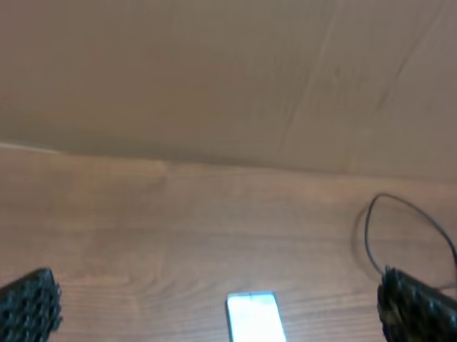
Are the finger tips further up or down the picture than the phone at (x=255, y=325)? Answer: Up.
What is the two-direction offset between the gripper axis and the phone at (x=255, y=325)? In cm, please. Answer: Right by 6.4 centimeters / down by 31.3 centimeters.
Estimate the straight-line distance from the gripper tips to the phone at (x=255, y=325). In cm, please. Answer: About 39.6 centimeters.
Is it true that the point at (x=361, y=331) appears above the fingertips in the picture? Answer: No.
